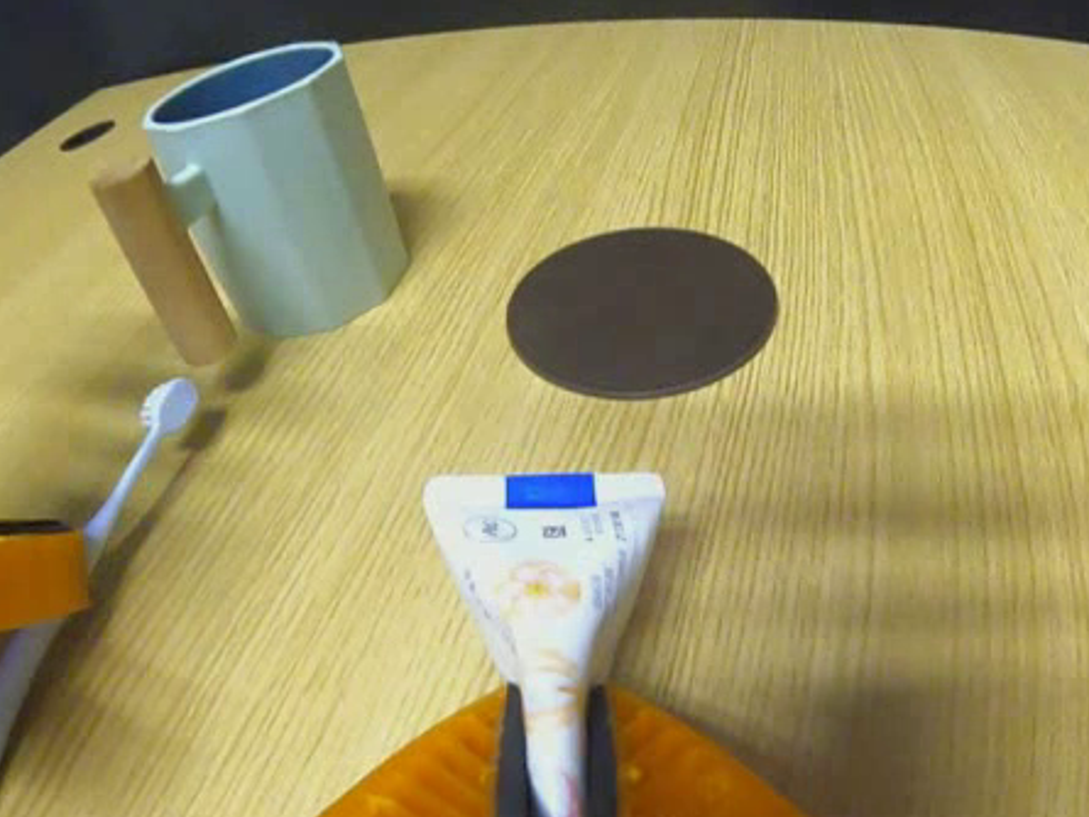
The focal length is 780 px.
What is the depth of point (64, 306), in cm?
31.9
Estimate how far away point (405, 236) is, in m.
0.303
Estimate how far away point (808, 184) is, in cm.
28.6
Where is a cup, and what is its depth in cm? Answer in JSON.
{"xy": [250, 189], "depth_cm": 22.4}
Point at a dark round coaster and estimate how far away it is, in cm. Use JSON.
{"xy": [642, 311], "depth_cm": 24.2}
